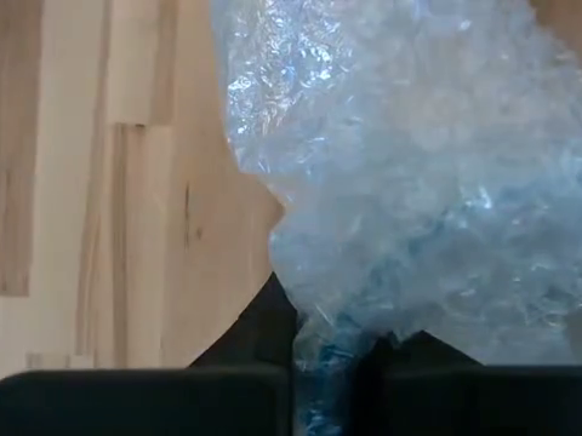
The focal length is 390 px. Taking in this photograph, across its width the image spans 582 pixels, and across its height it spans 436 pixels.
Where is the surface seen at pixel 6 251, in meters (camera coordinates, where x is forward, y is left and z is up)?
(0.246, 0.185, -0.022)

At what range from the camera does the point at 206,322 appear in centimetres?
26.0

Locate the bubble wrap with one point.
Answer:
(321, 333)

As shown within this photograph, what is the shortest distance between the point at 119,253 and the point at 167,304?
0.153 ft

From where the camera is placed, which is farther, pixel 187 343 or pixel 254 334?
pixel 187 343

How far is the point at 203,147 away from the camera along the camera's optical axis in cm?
26.2

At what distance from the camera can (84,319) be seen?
9.89 inches

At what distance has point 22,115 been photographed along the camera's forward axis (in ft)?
0.82

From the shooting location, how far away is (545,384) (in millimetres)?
35

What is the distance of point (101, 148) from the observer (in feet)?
0.83

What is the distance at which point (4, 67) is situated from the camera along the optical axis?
0.812ft

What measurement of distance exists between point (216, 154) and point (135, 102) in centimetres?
6.4

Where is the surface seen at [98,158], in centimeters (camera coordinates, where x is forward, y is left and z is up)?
(25.4, 12.7, 4.0)

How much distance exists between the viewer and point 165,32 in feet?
0.85

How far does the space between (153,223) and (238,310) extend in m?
0.08

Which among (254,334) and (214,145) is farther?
(214,145)

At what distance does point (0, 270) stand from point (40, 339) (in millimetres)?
52
